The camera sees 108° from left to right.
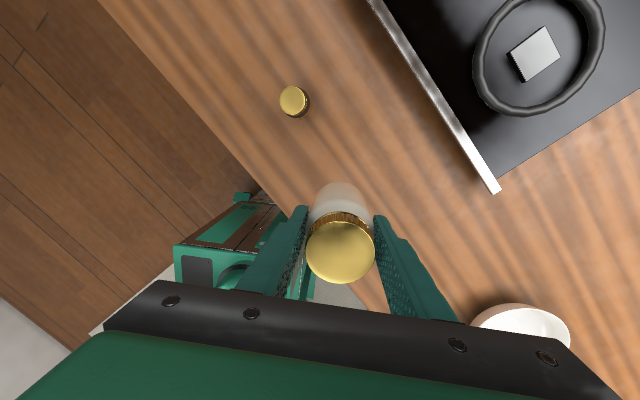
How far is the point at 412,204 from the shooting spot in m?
0.522

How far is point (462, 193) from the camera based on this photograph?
0.507m

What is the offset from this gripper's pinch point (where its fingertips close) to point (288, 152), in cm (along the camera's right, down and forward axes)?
(-8.5, -12.3, 30.1)

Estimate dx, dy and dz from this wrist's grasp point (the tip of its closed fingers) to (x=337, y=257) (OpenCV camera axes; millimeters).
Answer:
(-6, 18, -50)

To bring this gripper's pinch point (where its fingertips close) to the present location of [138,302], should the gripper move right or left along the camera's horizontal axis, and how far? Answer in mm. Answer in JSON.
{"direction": "left", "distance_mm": 69}

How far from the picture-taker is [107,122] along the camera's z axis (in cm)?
146.9

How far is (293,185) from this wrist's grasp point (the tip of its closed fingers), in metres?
0.335

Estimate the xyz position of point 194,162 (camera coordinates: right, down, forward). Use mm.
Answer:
(-805, -241, 1505)

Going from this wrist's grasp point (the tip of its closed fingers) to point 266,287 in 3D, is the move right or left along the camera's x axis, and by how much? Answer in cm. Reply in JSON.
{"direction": "left", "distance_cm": 3.9}

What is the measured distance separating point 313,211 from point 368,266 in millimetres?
58

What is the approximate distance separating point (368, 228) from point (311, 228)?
0.040 metres

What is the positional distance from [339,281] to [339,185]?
93mm

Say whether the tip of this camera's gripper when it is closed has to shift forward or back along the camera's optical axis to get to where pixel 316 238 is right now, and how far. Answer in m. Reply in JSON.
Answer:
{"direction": "back", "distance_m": 0.053}

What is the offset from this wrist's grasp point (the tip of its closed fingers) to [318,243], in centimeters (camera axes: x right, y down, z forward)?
(-1.8, 0.9, -5.2)

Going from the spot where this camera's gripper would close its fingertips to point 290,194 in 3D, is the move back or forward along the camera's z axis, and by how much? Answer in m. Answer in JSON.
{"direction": "forward", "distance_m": 0.328}

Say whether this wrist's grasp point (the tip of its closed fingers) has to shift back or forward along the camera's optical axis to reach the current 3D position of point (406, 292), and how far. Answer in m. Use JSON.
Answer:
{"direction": "back", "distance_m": 0.101}

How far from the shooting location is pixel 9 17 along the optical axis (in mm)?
1333

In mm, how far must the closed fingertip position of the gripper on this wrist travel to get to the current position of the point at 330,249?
54

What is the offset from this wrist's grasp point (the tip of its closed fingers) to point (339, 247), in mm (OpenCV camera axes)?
(-4, 11, -52)

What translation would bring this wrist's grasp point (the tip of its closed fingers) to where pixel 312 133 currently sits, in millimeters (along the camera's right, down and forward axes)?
(-33, -160, 286)
